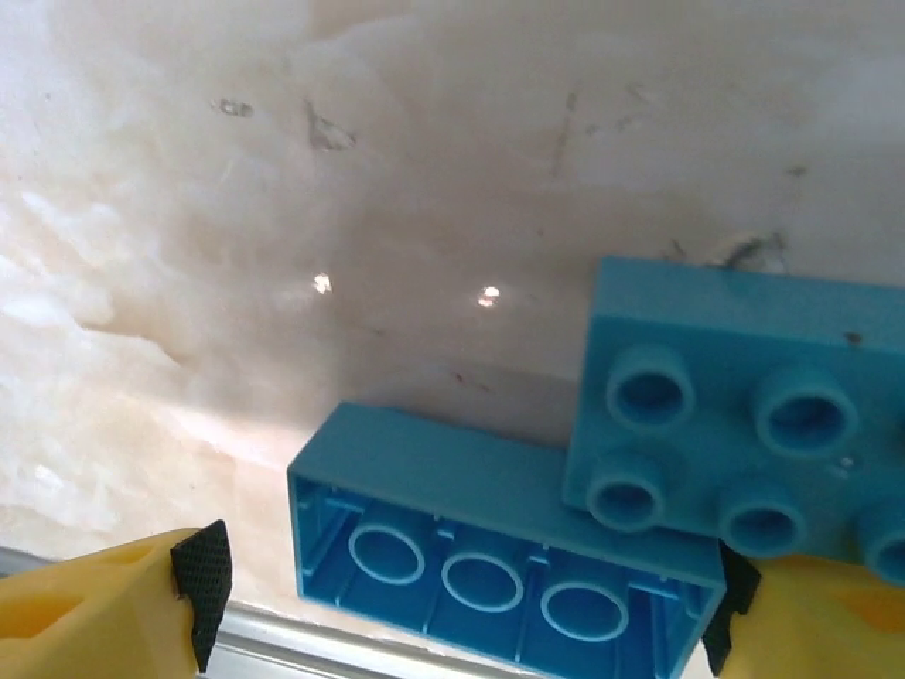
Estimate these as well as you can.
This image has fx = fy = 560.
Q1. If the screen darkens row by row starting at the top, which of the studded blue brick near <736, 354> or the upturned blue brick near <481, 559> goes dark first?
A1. The studded blue brick.

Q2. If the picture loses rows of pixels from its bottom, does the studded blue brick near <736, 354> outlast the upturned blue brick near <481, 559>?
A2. Yes.

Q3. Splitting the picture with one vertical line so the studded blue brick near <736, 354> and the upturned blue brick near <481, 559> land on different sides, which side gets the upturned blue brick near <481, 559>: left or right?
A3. Left.

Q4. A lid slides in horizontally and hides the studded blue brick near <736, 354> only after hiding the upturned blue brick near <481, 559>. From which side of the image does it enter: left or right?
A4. Left.

